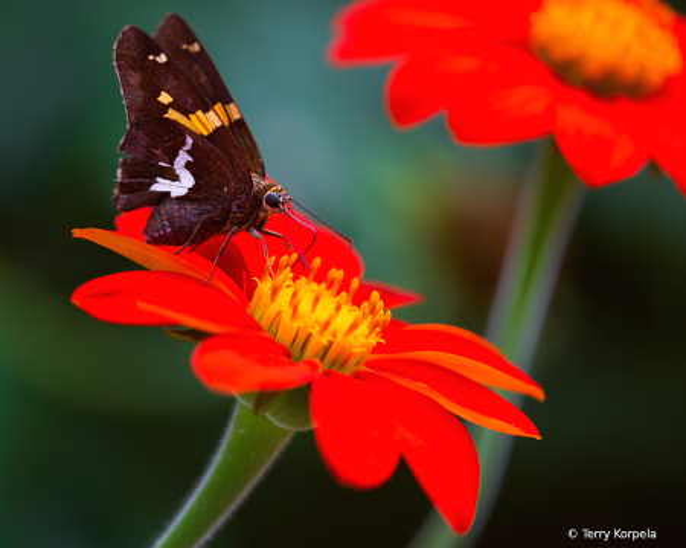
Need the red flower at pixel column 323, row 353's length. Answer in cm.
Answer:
approx. 5.7 cm
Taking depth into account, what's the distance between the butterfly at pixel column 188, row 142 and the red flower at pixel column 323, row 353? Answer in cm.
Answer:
approx. 3.5 cm
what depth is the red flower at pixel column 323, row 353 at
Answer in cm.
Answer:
approx. 14.2 cm
